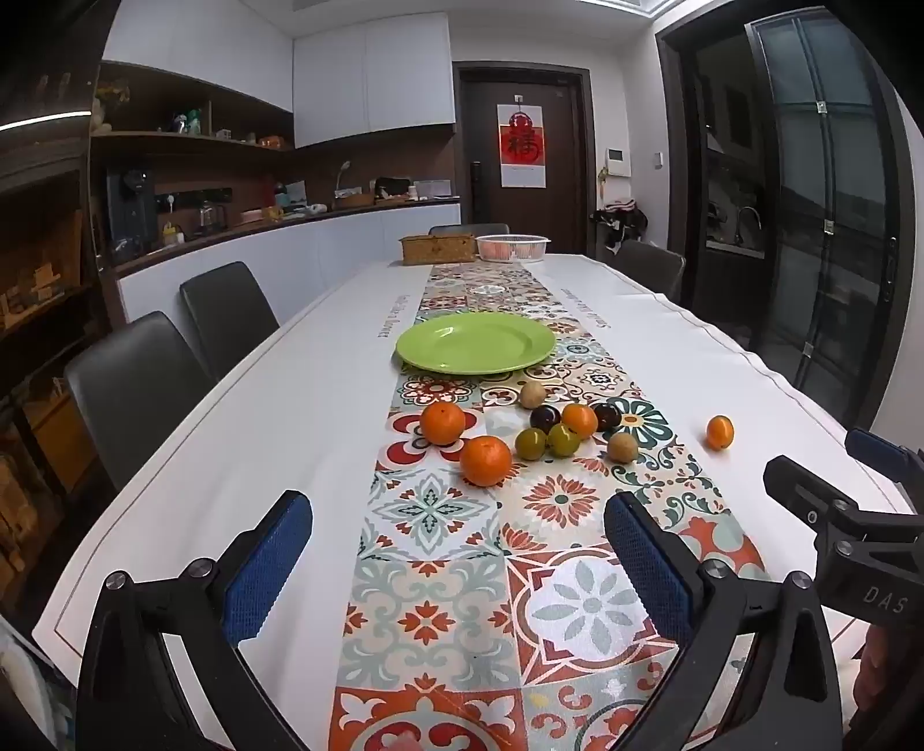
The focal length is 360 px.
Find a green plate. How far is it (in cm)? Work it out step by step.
Location: (460, 342)
Endpoints: (397, 343), (555, 343)
Size in pixels = 555 - 397 = 158 px
Real size: about 21.9 cm
Distance from the camera = focal length * real size / size in pixels = 360 * 21.9 / 158 = 49.9 cm
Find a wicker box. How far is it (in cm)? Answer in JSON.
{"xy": [421, 249], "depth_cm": 116.5}
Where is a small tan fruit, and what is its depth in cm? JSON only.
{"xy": [623, 447], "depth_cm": 27.4}
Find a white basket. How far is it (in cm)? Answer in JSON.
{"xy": [505, 249], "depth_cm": 113.9}
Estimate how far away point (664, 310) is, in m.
0.669
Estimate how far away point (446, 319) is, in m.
0.570
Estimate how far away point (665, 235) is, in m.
1.752
